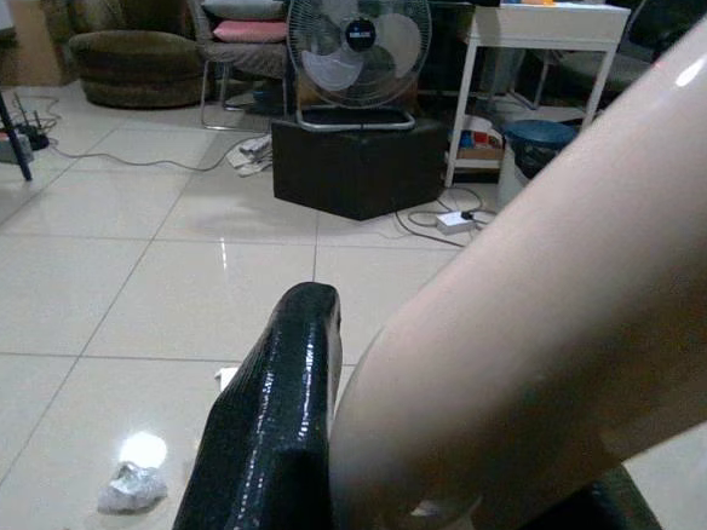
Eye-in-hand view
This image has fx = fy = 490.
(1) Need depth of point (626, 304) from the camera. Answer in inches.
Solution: 2.2 in
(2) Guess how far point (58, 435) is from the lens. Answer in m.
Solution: 0.980 m
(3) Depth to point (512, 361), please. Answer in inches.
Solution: 2.4 in
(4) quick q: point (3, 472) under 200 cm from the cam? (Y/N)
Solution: Y
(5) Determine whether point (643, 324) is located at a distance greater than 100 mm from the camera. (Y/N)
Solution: N
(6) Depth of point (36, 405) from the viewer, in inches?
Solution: 40.8 in
